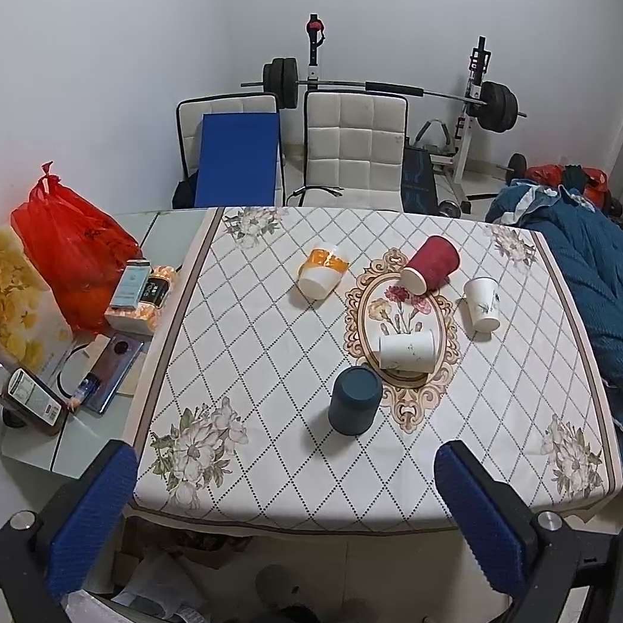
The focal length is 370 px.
**Can I get the width of the orange-and-white cup @ 318,276? Use a full sentence.**
The breadth of the orange-and-white cup @ 318,276 is about 2.8 inches.

**Who's farther from the camera here, the snack bag @ 11,305 or the white cup @ 481,295? Use a full sentence.**
Of the snack bag @ 11,305 and the white cup @ 481,295, the one with the larger depth is the white cup.

**How long is the orange-and-white cup @ 318,276? Use a full sentence.**
The real-world length of the orange-and-white cup @ 318,276 comes to approximately 4.4 inches.

